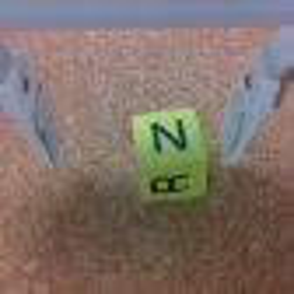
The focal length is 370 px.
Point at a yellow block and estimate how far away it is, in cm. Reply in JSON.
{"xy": [169, 155], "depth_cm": 17.0}
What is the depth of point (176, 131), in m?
0.176
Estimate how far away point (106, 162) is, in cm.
21.3
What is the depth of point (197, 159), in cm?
16.8
